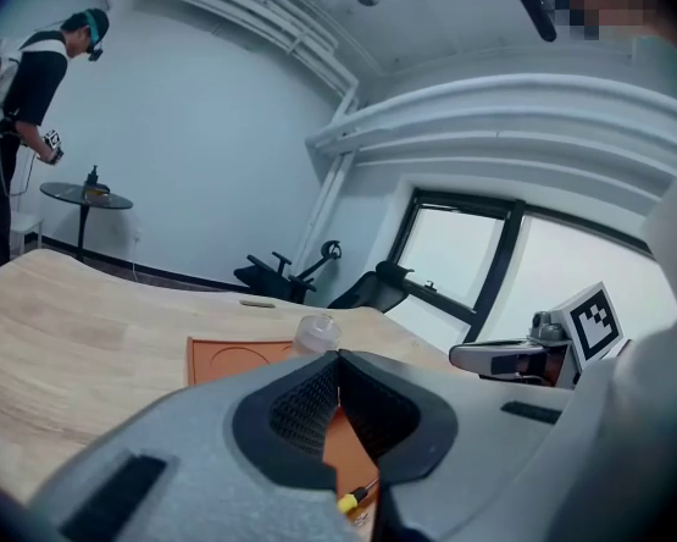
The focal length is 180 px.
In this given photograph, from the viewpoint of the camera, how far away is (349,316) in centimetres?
77.6

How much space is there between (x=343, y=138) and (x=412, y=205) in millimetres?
970

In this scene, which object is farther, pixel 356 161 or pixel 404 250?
pixel 356 161

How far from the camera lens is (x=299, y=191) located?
2050 mm

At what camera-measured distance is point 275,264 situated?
2.188m

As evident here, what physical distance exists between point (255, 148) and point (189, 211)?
0.928 m

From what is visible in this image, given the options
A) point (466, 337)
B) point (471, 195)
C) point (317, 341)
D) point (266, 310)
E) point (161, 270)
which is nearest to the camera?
point (317, 341)

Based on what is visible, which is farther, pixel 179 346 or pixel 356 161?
pixel 356 161

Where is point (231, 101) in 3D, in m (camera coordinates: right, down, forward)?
(-1.040, -1.648, 1.232)

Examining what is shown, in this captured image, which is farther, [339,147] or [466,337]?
[339,147]

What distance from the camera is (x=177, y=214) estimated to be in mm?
1362

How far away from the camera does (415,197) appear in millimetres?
1622

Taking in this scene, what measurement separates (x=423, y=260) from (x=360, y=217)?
71.0cm

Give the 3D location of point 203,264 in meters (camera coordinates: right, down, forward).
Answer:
(-1.428, -0.057, 1.680)

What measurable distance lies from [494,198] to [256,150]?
221.1 cm

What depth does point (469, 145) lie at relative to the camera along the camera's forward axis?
101.0 centimetres

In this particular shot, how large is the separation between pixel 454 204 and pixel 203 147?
2329 mm

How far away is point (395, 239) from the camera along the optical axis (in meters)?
1.686

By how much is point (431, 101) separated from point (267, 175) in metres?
1.645

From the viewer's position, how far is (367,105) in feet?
5.914

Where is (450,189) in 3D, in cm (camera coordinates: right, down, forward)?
(95.7, -67.6, 135.4)

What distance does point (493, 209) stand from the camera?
112.2 centimetres

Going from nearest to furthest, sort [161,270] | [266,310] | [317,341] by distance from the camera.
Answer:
1. [317,341]
2. [266,310]
3. [161,270]
